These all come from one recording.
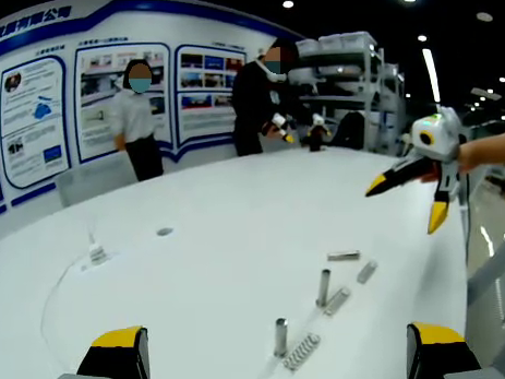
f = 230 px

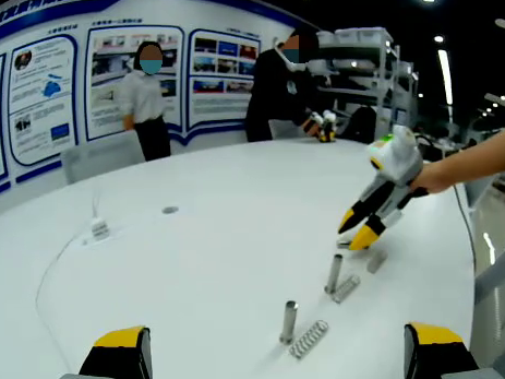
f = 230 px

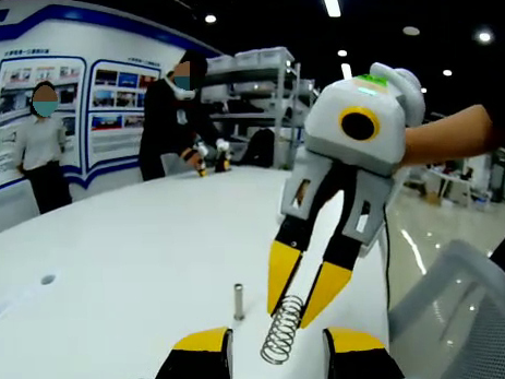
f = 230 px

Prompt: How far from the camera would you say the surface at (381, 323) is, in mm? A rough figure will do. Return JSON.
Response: {"result_mm": 260}

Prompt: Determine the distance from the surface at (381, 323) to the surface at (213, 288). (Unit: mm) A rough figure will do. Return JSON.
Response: {"result_mm": 277}

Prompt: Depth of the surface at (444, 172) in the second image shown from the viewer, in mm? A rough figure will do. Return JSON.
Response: {"result_mm": 261}

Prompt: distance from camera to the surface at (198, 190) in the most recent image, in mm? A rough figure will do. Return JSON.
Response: {"result_mm": 1029}

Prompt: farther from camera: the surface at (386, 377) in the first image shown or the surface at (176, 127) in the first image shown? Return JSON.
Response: {"result": "surface at (176, 127) in the first image shown"}

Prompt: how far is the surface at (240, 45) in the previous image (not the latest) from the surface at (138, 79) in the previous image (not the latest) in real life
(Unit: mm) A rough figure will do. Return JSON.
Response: {"result_mm": 1379}

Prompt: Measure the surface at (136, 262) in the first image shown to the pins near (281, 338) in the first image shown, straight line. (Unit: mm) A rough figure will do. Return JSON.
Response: {"result_mm": 320}

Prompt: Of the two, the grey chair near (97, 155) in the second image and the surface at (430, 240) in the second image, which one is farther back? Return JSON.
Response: {"result": "grey chair near (97, 155) in the second image"}

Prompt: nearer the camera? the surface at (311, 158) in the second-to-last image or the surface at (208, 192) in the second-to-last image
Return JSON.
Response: {"result": "surface at (208, 192) in the second-to-last image"}

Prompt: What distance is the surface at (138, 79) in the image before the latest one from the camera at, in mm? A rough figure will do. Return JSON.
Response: {"result_mm": 1418}

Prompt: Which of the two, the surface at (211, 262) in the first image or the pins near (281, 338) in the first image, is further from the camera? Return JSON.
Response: {"result": "surface at (211, 262) in the first image"}

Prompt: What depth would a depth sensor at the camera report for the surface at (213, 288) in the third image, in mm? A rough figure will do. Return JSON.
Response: {"result_mm": 358}

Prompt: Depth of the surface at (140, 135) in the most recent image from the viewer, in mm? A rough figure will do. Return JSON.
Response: {"result_mm": 2335}

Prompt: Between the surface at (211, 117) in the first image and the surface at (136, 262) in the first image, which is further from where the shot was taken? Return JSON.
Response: {"result": "surface at (211, 117) in the first image"}

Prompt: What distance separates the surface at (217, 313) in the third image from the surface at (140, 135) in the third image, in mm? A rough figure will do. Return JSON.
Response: {"result_mm": 2502}

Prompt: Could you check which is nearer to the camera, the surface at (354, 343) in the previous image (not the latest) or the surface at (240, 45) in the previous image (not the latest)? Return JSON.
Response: {"result": "surface at (354, 343) in the previous image (not the latest)"}

